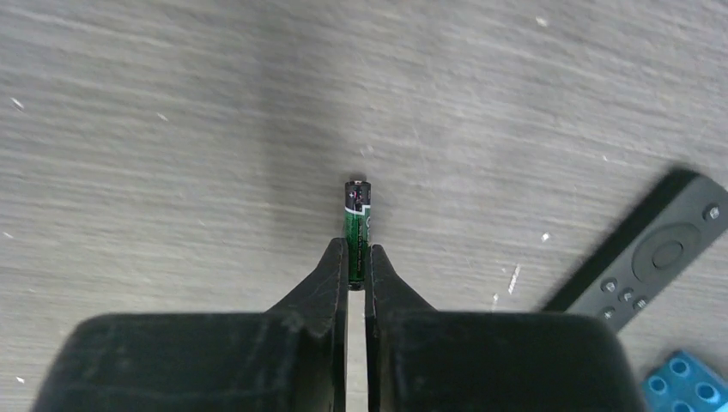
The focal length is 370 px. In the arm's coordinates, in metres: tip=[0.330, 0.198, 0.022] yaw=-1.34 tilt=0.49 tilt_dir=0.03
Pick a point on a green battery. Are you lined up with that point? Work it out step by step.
Green battery: at (357, 188)
Going straight down, the gripper lands at: (356, 238)
Error right in the image ≈ 0.000 m
Error up in the image ≈ 0.026 m
Image right, in the arm's axes = (cos(yaw), sin(yaw)) = (cos(-1.34), sin(-1.34)) = (0.229, -0.973)
Image up, in the arm's axes = (-sin(yaw), cos(yaw)) = (0.973, 0.229)
Move = error right · image right + error up · image up = 0.000 · (0.229, -0.973) + 0.026 · (0.973, 0.229) = (0.025, 0.006) m
Target = tip + move = (0.330, 0.198) + (0.025, 0.006) = (0.355, 0.204) m
Distance to move = √(0.025² + 0.006²) = 0.026 m
Lined up (within 0.02 m)? 0.026 ≥ 0.02, so no
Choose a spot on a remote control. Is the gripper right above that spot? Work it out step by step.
Remote control: at (676, 222)
Going straight down, the gripper lands at: (356, 238)
Error right in the image ≈ 0.138 m
Error up in the image ≈ 0.007 m
Image right, in the arm's axes = (cos(yaw), sin(yaw)) = (cos(-1.34), sin(-1.34)) = (0.229, -0.973)
Image up, in the arm's axes = (-sin(yaw), cos(yaw)) = (0.973, 0.229)
Move = error right · image right + error up · image up = 0.138 · (0.229, -0.973) + 0.007 · (0.973, 0.229) = (0.038, -0.133) m
Target = tip + move = (0.330, 0.198) + (0.038, -0.133) = (0.368, 0.065) m
Distance to move = √(0.038² + (-0.133)²) = 0.138 m
Lined up (within 0.02 m)? 0.138 ≥ 0.02, so no
